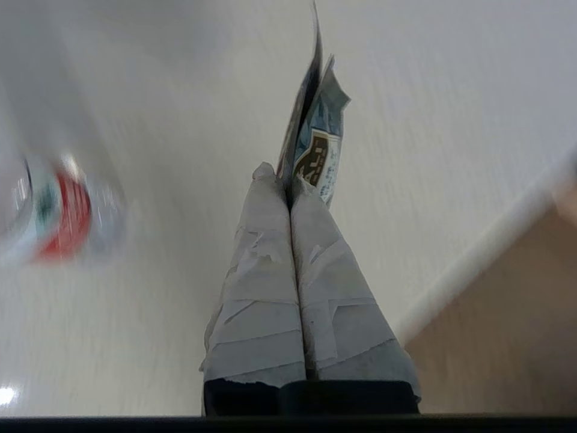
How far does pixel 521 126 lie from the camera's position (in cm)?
29.9

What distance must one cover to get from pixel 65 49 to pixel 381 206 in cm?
30.9

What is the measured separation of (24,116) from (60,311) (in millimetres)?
175

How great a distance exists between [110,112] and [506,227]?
0.32 m

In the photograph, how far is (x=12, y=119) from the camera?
32.3cm

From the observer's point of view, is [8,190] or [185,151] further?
[185,151]

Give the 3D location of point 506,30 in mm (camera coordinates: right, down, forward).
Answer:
(166, -142, 311)

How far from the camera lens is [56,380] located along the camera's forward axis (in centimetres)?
28.3

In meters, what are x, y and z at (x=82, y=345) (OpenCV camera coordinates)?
(-0.161, 0.101, 0.287)

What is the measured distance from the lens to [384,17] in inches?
12.57

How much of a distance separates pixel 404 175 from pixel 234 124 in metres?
0.14

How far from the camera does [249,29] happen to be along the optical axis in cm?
32.5

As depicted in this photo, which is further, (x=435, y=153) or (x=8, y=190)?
(x=435, y=153)

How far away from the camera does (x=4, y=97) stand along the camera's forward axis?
0.33m

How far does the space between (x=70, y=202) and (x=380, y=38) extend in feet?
0.86

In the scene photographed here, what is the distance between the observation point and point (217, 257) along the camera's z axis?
0.963 feet

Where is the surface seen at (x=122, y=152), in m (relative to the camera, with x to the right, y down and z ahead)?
(-0.139, -0.054, 0.312)

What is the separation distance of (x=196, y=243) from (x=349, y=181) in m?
0.13

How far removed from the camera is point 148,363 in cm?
28.3

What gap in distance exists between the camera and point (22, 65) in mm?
333
